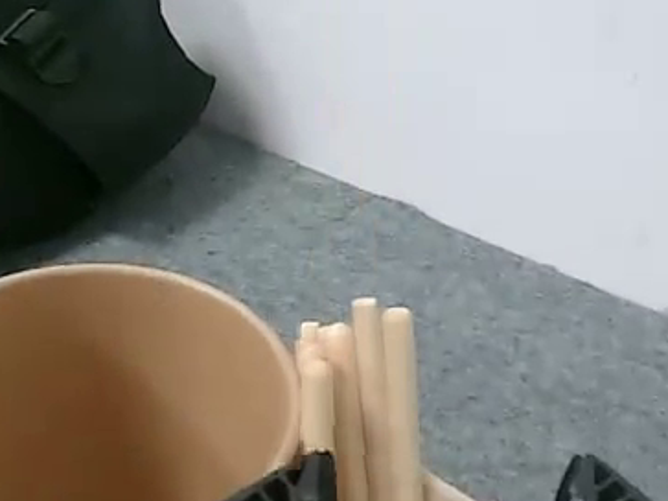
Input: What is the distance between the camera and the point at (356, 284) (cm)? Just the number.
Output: 53.6
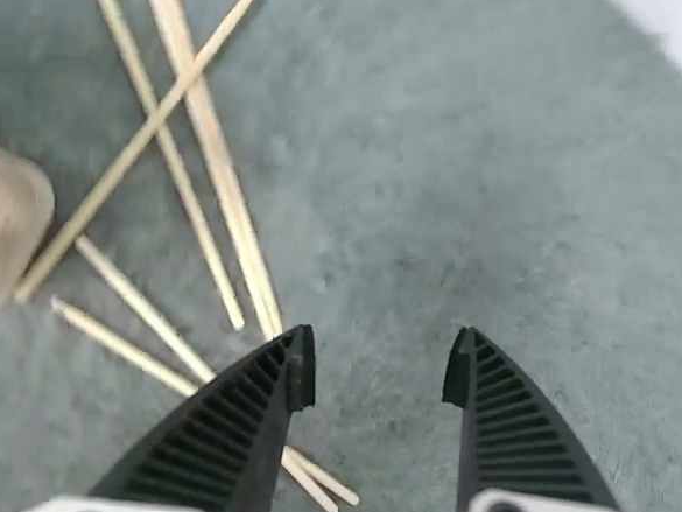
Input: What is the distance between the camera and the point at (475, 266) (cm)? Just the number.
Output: 33.1
